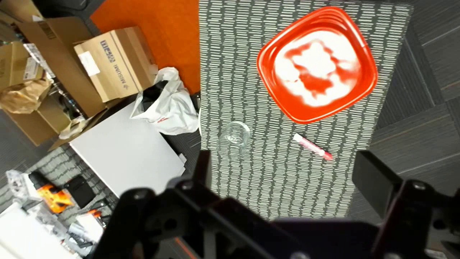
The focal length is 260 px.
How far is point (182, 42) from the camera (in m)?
1.272
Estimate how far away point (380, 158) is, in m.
1.335
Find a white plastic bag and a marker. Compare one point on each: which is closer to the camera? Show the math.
White plastic bag: at (172, 104), depth ≈ 125.1 cm
Marker: at (312, 146), depth ≈ 73.6 cm
Compare the depths: 73.6 < 125.1
Answer: marker
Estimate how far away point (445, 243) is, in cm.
11.5
